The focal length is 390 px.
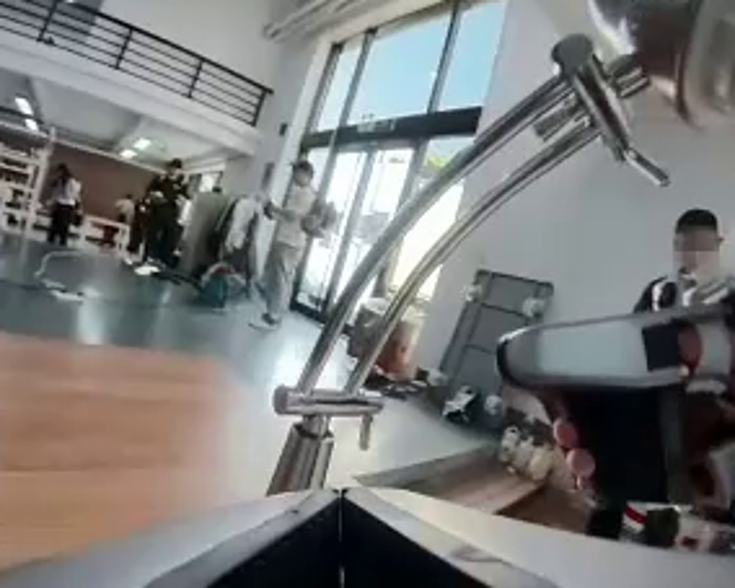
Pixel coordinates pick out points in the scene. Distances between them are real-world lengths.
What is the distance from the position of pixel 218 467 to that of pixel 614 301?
2.792 meters

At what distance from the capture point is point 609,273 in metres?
2.566

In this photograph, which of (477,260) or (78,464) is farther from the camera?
(477,260)

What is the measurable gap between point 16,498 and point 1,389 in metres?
0.261

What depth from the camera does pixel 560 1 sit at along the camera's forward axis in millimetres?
1708

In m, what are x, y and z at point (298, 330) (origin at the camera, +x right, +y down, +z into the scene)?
(-0.777, 0.413, 4.370)

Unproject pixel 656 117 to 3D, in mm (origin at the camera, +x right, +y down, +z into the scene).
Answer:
(2131, -1293, 2416)

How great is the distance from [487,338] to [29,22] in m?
7.661

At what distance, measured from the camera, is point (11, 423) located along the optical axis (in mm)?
389

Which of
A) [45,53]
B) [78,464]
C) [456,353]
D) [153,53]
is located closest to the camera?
[78,464]

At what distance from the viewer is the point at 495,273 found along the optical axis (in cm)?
319.1

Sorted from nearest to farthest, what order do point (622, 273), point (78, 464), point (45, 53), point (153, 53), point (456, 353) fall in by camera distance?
point (78, 464) < point (622, 273) < point (456, 353) < point (45, 53) < point (153, 53)

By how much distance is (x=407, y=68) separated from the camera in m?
4.962

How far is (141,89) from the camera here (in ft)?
16.894

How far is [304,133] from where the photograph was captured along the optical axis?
247.94 inches

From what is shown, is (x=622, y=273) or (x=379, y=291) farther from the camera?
(x=379, y=291)

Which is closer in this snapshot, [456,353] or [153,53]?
[456,353]

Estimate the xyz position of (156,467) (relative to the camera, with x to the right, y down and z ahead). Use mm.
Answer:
(-274, 229, 444)

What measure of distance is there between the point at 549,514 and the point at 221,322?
10.436 feet

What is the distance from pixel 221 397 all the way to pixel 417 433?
5.874 ft

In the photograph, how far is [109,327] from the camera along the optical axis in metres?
2.399

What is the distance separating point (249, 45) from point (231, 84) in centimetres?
83.1

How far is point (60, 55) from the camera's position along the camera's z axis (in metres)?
4.197
